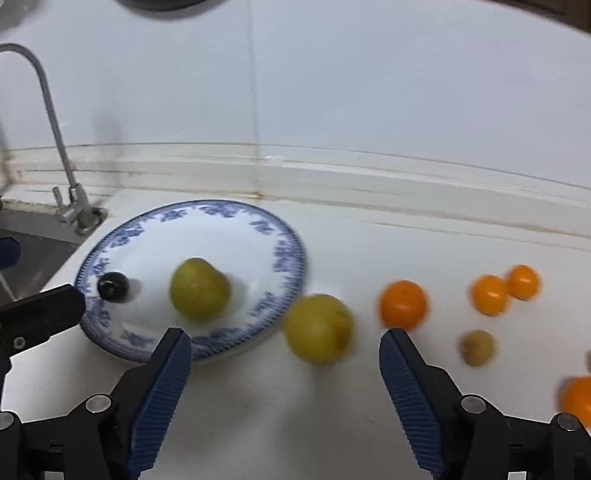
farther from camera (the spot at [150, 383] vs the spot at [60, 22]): The spot at [60, 22]
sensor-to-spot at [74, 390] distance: 21.3 cm
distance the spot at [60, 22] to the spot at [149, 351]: 43.5 cm
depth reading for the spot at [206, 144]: 41.2 cm
